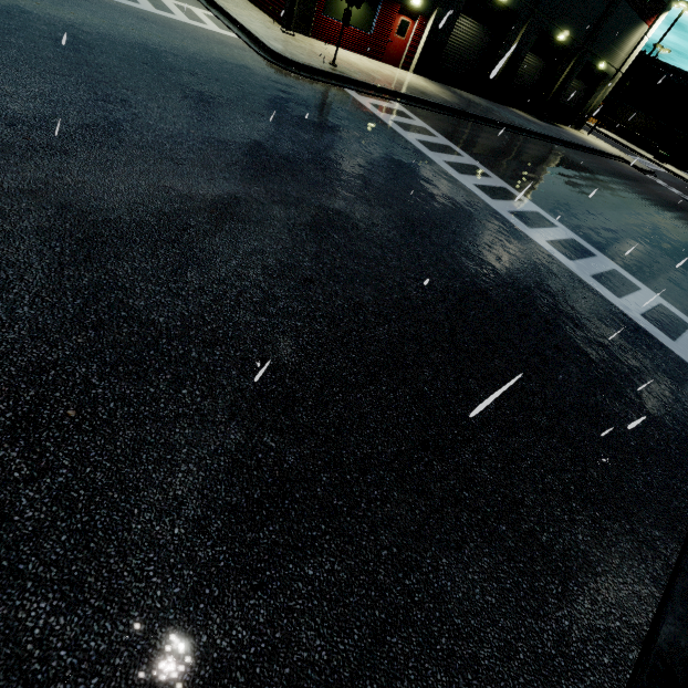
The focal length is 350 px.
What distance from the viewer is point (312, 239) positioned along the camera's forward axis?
548 centimetres

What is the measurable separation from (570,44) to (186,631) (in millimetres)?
37939

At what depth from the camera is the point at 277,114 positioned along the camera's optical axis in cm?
871

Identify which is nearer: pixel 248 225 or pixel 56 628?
pixel 56 628

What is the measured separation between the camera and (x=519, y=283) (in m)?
7.03

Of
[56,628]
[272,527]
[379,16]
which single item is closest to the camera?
[56,628]

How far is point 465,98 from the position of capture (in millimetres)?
21164

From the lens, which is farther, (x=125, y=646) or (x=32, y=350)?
(x=32, y=350)

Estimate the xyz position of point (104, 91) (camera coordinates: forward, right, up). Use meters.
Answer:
(6.36, -4.31, 4.55)

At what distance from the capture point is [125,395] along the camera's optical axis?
2900 mm

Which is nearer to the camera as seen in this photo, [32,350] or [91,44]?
[32,350]

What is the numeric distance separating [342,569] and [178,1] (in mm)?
18966

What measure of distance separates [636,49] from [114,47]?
41.8m

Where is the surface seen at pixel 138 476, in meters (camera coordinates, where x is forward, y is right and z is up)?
(2.55, -1.49, -0.95)

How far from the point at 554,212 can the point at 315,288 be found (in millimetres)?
10709

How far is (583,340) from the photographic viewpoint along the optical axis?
6373 millimetres

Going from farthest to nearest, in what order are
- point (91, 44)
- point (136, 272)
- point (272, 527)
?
point (91, 44) > point (136, 272) > point (272, 527)

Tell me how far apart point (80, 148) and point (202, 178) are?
1605mm

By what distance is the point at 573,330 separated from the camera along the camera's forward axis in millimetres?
6498

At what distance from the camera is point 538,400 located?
475 cm

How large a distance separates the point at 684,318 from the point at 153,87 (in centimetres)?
1354

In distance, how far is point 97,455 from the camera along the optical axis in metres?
2.55

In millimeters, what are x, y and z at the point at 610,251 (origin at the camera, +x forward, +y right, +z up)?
(10877, 8134, 2831)
